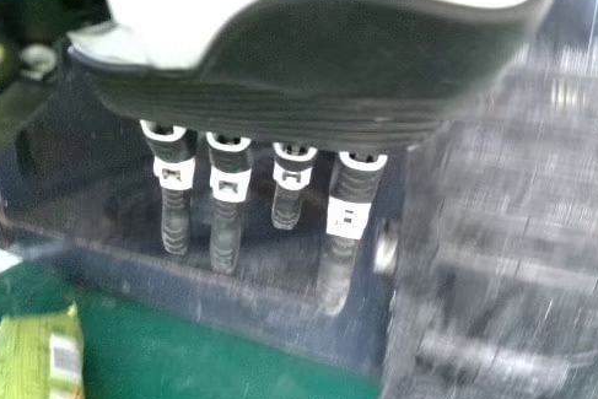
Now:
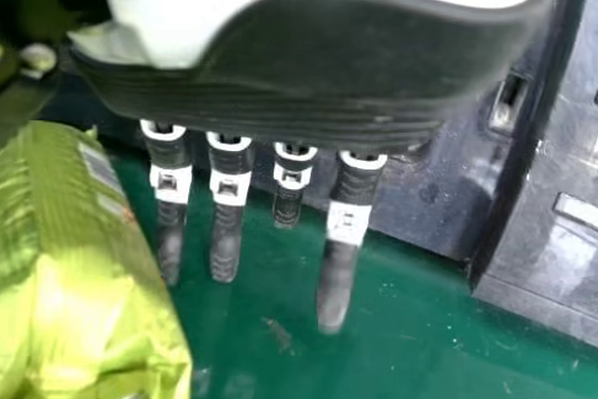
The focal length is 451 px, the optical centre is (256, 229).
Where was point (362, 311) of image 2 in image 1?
out of view
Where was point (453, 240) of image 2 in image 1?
[369, 364]
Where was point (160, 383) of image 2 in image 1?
out of view
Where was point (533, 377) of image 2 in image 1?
out of view
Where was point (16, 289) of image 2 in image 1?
out of view
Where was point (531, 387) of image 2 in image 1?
out of view
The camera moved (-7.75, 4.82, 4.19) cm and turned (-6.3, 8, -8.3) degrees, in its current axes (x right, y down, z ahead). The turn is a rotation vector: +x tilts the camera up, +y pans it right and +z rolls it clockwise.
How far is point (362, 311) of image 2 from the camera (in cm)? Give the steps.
In image 1: out of view, so can't triangulate
Estimated depth: about 17.7 cm
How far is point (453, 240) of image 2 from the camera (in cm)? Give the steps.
In image 1: (369, 364)
Lens distortion: too large to triangulate
Estimated depth: about 20.6 cm
